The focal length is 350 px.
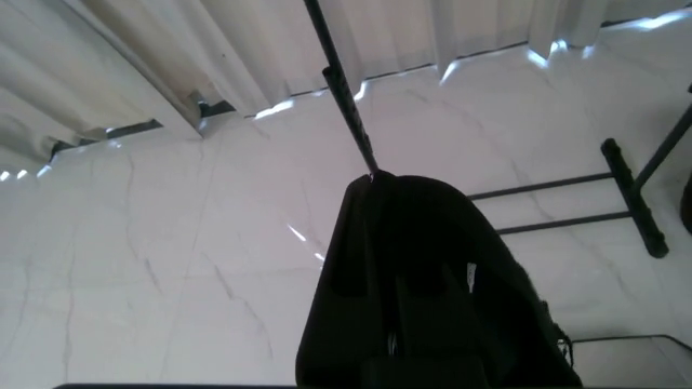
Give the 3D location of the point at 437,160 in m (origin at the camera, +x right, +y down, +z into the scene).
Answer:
(0.354, -0.139, 1.339)

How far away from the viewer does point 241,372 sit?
116.1cm

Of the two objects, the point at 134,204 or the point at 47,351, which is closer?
the point at 47,351

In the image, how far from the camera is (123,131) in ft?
6.518

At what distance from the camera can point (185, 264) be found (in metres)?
1.449

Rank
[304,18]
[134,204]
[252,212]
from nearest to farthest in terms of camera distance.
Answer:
[304,18]
[252,212]
[134,204]

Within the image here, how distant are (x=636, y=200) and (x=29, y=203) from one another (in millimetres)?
2814

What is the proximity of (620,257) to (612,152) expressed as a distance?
1.139 ft

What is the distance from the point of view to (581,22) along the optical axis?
129.6 centimetres

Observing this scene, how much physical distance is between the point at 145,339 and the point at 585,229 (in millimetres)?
1582

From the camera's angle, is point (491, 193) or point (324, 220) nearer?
point (491, 193)

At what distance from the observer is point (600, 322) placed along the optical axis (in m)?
0.948

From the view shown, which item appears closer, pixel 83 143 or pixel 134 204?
pixel 134 204

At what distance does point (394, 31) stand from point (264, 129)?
737mm

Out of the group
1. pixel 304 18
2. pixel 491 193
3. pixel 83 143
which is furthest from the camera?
pixel 83 143

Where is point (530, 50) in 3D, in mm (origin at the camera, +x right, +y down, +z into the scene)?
(769, -608, 1440)

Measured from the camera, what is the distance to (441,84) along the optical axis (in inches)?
59.28

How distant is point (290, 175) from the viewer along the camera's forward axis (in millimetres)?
1513

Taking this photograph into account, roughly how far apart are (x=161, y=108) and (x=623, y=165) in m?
1.853

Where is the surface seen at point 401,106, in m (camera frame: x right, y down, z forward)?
(0.247, -0.390, 1.515)

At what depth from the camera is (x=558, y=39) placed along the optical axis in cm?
138.7

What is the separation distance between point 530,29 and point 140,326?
1930 mm

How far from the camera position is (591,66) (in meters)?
1.330
